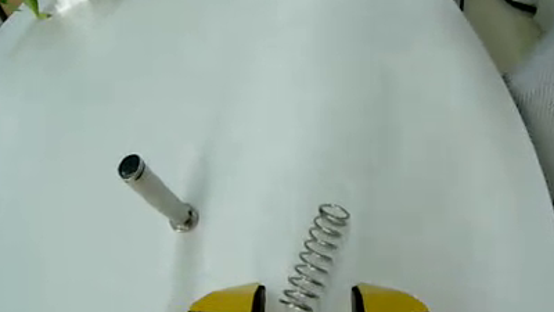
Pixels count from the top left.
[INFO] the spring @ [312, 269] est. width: 1.6 cm
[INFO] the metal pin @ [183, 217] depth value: 14.2 cm
